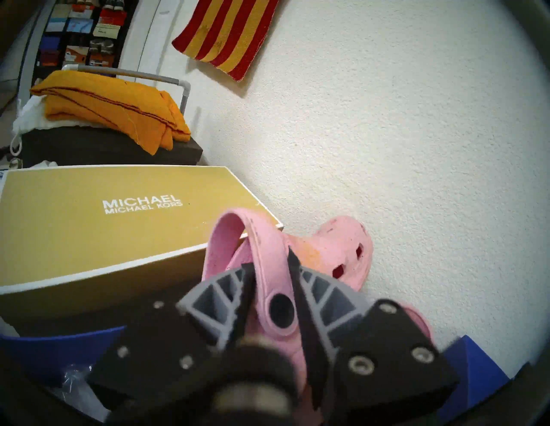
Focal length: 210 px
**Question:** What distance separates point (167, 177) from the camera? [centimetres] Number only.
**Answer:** 24.5

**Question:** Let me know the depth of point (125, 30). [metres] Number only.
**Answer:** 1.167

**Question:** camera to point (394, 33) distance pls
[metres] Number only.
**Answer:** 0.211

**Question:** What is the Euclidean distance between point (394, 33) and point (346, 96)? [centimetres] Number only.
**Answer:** 10.1

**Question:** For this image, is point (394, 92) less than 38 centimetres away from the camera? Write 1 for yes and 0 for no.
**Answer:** 1

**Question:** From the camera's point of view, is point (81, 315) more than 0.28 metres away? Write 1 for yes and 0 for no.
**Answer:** 0

